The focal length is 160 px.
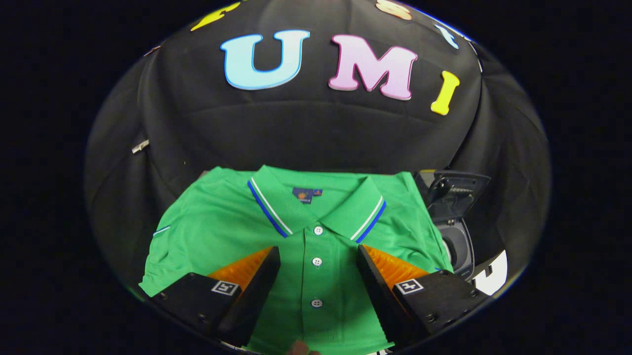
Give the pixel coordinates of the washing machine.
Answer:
[456,222]

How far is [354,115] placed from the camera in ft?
1.92

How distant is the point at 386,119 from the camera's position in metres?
0.61

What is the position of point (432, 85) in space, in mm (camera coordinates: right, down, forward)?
(530, -513, 460)

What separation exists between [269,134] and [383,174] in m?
0.64

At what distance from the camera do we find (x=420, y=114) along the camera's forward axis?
0.59 metres

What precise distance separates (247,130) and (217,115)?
15.8 cm

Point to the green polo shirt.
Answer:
[316, 231]

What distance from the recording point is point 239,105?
1.573 feet

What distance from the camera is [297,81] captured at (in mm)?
455

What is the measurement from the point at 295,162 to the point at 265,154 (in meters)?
0.14

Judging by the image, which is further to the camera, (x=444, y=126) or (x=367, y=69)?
(x=444, y=126)

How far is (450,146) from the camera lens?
0.74m

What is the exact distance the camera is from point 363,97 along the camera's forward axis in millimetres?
527

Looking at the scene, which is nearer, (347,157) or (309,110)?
(309,110)

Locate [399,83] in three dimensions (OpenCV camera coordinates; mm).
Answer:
(326, -462, 473)

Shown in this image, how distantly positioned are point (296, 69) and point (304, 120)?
240 millimetres

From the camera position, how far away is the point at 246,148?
628 mm

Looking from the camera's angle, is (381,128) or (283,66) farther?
(381,128)
